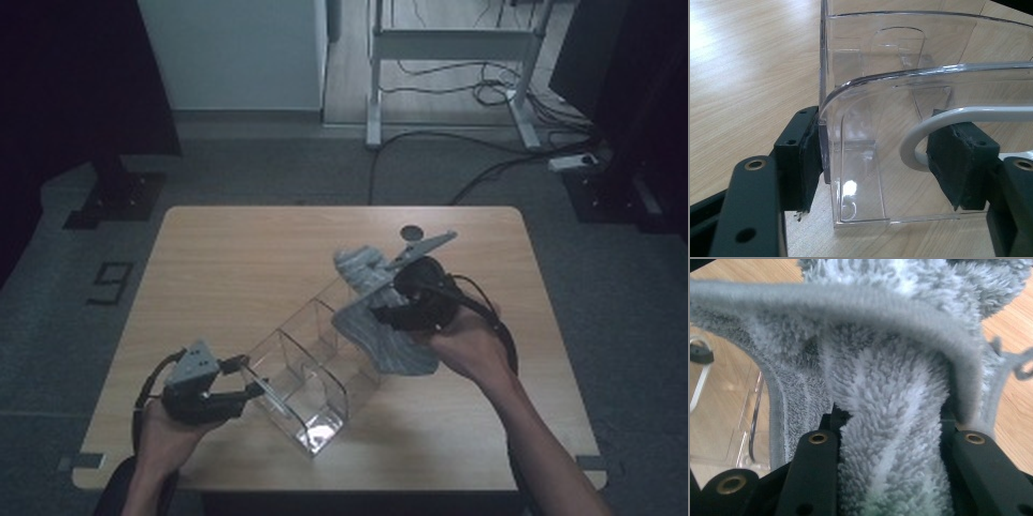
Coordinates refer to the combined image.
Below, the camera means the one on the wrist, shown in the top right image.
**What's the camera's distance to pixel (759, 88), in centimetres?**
Roughly 26 cm.

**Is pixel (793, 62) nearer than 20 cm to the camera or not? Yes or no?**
no

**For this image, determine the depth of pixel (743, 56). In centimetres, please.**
It's roughly 30 cm from the lens.

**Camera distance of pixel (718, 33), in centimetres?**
The camera is 33 cm from pixel (718, 33).

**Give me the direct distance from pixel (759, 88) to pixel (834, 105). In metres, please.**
That's roughly 0.21 m.

